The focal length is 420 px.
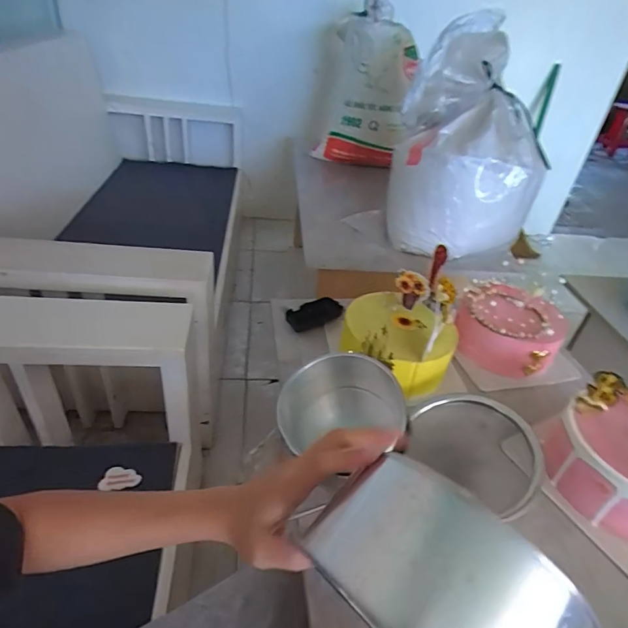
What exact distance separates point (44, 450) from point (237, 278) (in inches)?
41.41

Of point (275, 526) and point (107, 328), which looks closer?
point (275, 526)

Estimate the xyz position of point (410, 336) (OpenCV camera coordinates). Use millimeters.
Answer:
(155, 36, 678)

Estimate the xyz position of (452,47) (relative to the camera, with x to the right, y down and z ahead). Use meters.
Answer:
(0.324, -0.622, 0.990)

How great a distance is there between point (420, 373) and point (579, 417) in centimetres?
21.1

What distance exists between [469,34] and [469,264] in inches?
22.57

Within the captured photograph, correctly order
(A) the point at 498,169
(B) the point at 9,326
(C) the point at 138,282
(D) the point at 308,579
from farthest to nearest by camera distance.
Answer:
(A) the point at 498,169 → (C) the point at 138,282 → (B) the point at 9,326 → (D) the point at 308,579

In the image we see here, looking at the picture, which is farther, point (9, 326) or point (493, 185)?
point (493, 185)

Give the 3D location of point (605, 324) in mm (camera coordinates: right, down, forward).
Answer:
(779, 27, 1132)

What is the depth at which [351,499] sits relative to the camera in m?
0.265

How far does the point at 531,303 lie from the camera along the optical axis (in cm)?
74.8

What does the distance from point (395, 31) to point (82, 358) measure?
1504mm

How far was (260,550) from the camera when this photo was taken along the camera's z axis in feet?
0.967

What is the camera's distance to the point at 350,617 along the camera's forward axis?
0.412 meters

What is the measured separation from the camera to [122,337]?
2.070ft

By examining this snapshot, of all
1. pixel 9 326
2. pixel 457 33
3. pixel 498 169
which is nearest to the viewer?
pixel 9 326

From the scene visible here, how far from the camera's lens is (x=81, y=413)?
1.105m

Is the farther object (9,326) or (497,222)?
(497,222)

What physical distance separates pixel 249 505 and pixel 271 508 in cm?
2.7

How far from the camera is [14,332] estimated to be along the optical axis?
0.607 meters

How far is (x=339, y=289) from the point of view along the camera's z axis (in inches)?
41.74

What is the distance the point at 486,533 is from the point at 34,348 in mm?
628

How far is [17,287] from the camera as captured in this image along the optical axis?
759 millimetres
